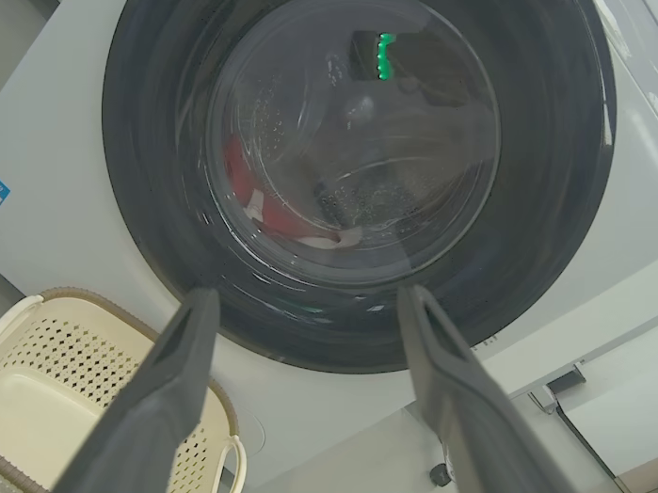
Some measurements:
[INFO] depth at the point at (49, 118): 42.8 centimeters.
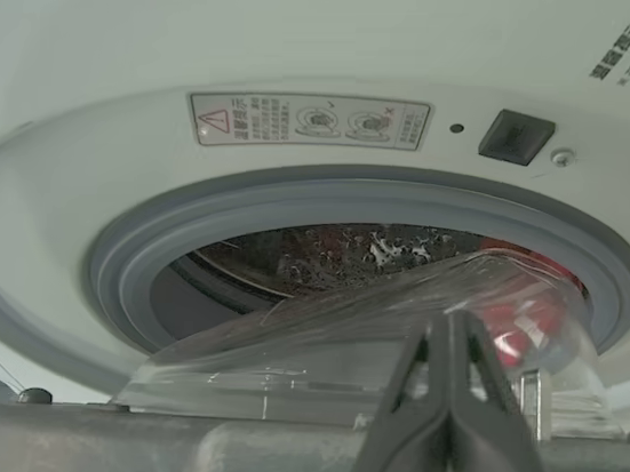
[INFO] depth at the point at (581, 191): 20.9 centimeters.
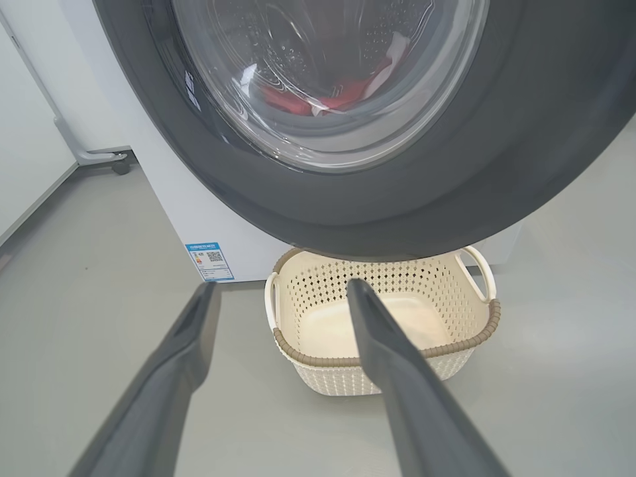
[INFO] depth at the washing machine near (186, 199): 50.2 centimeters.
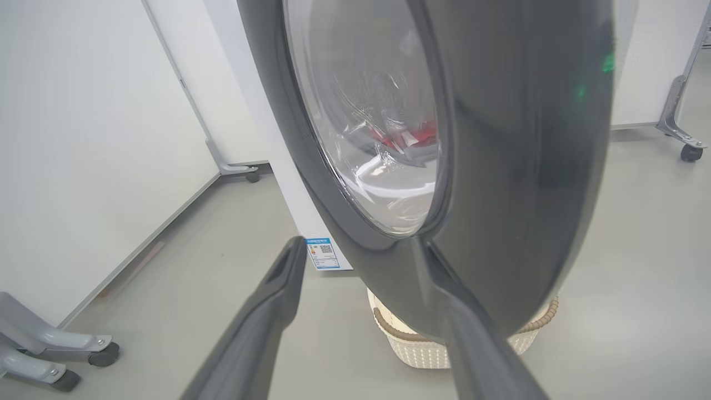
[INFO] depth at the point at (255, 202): 105.2 centimeters.
